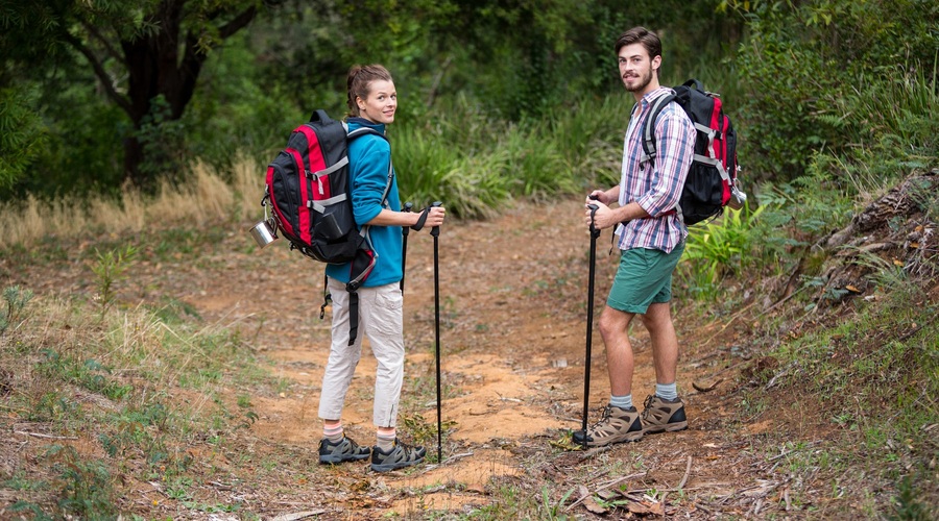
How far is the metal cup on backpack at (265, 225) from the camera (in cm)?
467.6
